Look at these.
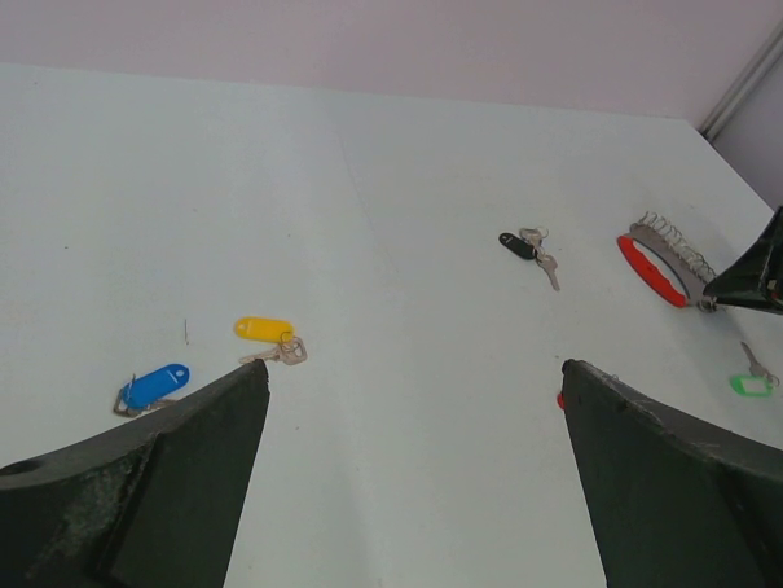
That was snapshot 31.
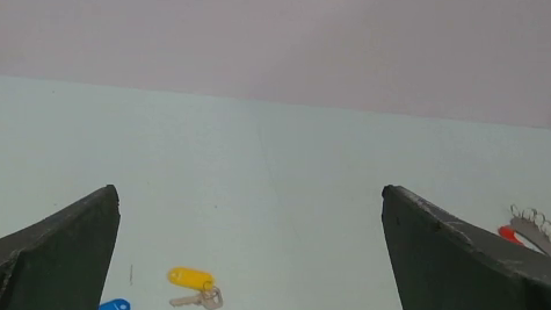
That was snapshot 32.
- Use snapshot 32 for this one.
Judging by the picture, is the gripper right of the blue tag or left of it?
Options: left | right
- right
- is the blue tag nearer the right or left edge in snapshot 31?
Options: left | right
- left
